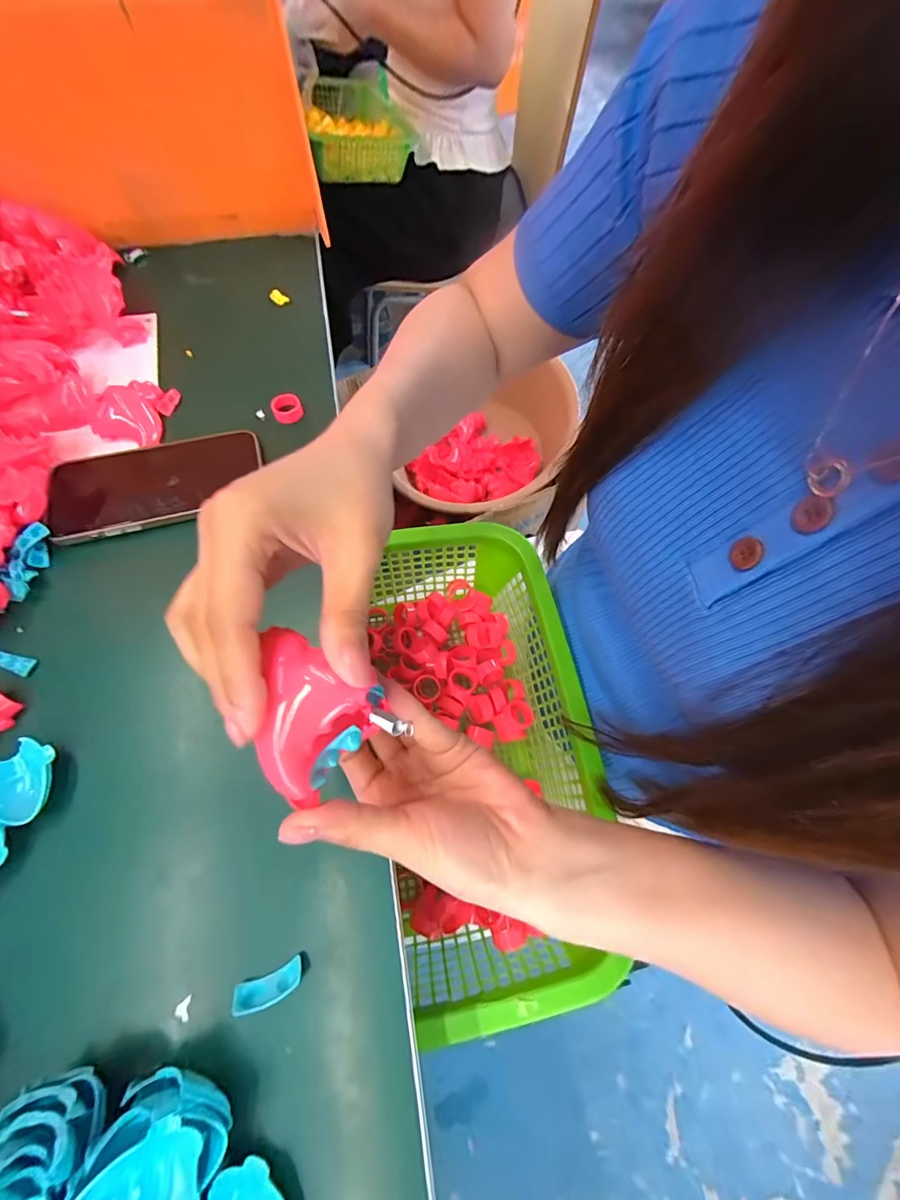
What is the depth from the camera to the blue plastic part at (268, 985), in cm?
21.7
